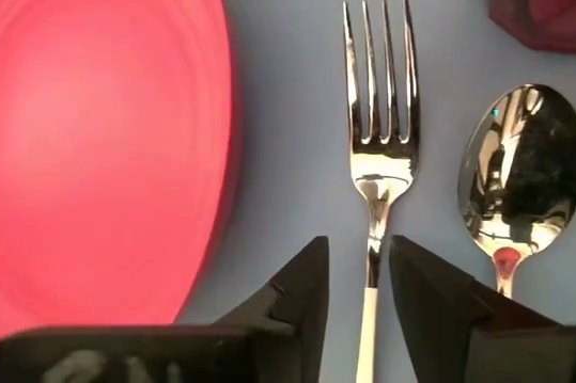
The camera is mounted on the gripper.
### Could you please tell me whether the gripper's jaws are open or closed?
Open

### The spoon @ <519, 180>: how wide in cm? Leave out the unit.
4.7

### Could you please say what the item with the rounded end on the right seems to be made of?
Shiny metal

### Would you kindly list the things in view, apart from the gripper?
Fork, spoon, red round dish, dark red object

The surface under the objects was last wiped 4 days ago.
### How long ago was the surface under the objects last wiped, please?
4 days ago

